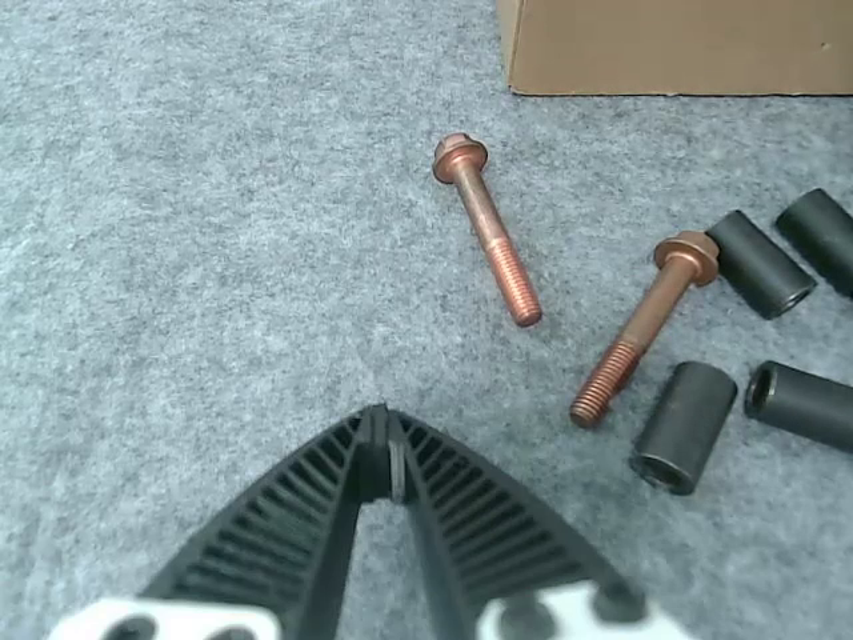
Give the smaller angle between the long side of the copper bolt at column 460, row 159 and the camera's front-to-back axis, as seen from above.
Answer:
about 14 degrees
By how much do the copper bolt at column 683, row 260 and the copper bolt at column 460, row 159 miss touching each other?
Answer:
about 0.022 m
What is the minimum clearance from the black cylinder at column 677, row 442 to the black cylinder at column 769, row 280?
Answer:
about 0.033 m
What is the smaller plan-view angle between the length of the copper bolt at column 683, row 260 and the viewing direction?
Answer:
about 31 degrees
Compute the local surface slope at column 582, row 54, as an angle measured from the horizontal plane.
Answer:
about 89 degrees
